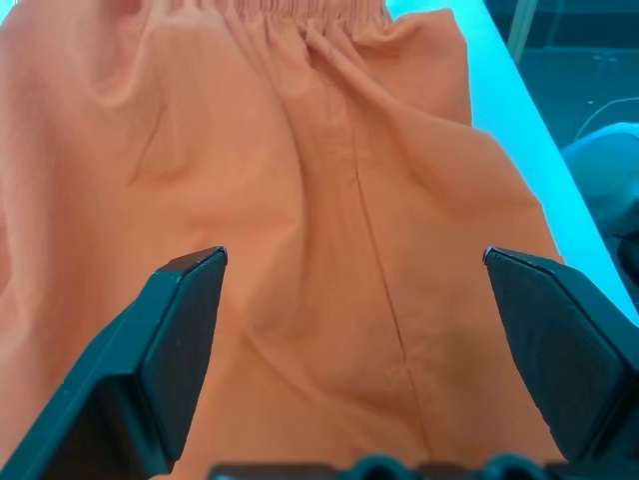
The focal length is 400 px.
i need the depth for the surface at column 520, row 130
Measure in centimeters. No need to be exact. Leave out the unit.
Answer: 20
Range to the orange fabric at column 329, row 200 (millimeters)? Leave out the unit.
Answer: 164
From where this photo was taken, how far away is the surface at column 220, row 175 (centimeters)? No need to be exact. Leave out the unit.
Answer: 16
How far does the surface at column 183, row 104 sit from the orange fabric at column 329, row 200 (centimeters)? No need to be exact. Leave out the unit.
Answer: 8
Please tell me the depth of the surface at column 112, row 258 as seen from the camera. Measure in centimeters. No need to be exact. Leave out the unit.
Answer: 15
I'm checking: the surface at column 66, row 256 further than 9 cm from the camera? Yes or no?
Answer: Yes
